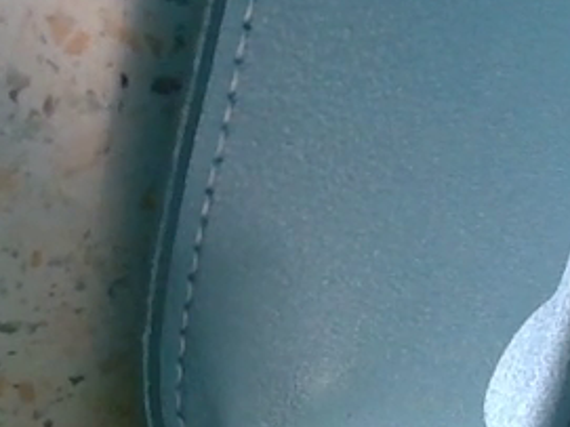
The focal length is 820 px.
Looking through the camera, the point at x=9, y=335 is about 76mm away.
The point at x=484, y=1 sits 88mm from the camera.
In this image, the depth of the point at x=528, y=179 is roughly 101mm.
